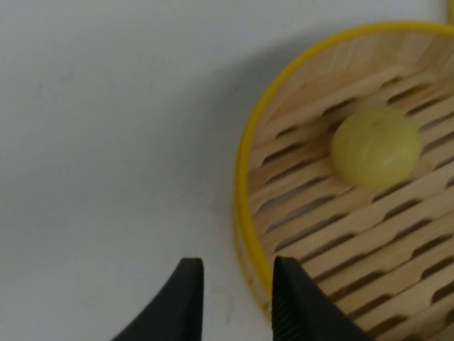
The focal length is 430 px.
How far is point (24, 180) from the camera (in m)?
0.34
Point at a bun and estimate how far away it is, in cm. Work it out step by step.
Location: (376, 147)
Endpoints: (351, 184), (402, 113)
Span in the image = √((402 − 351)² + (184 − 113)²) = 87 px
Actual span ≈ 5.8 cm
Depth = focal length × actual span / span in the image = 430 × 5.8 / 87 = 28.7 cm
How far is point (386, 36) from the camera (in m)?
0.32
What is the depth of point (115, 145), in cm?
35.1
